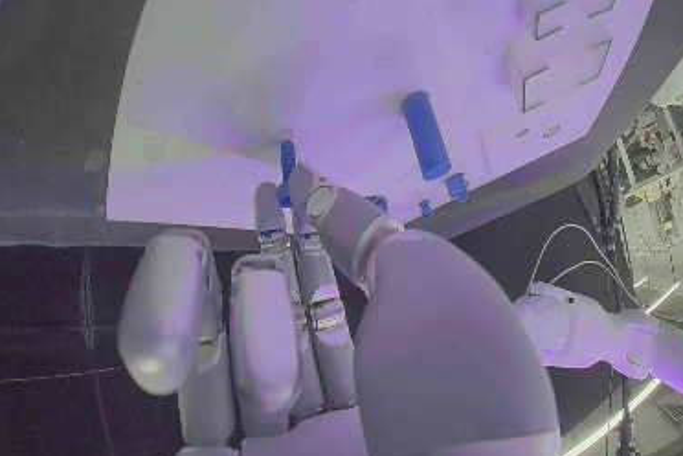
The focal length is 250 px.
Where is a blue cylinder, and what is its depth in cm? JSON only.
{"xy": [425, 133], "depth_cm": 12.0}
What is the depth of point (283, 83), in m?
0.11
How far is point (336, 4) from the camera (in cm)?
7.9
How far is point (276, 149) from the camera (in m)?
0.15
